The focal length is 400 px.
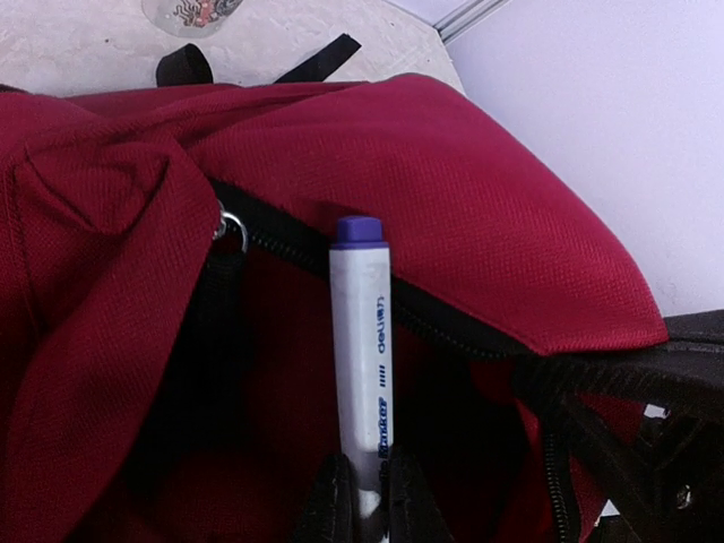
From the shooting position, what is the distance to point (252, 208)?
8.8cm

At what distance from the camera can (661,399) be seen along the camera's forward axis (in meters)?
0.065

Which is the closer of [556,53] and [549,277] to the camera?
[549,277]

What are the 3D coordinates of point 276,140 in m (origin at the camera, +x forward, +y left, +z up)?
(0.090, 0.021, 0.031)

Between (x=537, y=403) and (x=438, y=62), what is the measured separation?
1.819ft

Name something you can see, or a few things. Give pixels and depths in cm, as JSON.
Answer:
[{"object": "white marker", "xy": [362, 341], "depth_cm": 8.2}]

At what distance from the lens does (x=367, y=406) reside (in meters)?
0.084

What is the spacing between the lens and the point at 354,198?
8.8 cm

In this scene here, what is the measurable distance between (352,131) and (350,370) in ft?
0.182

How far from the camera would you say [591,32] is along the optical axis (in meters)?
0.456

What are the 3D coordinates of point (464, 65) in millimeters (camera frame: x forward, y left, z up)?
(628, -179, 367)

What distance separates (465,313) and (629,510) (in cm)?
7.1

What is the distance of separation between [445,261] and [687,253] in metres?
0.512

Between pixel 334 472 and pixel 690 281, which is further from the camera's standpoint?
pixel 690 281

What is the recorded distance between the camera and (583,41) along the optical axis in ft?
1.536

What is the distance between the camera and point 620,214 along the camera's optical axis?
467 mm

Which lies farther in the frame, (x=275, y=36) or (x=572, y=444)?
(x=275, y=36)

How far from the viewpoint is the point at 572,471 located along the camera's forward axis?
9.1cm
